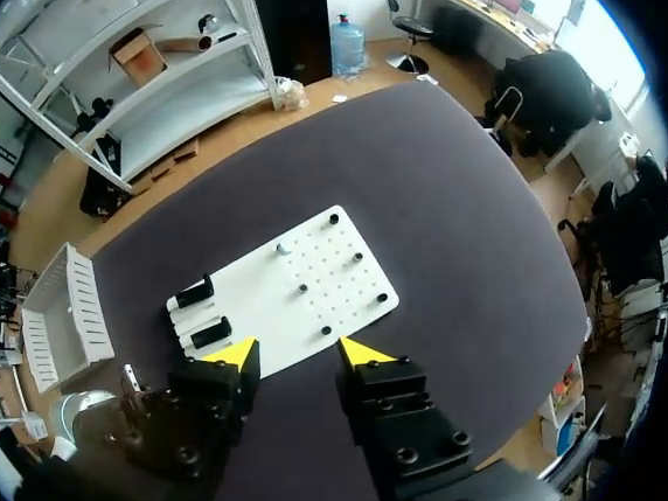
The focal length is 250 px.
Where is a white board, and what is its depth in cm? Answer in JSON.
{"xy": [297, 286], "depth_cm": 31.6}
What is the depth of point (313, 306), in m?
0.307
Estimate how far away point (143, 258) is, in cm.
36.6
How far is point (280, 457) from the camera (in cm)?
26.0
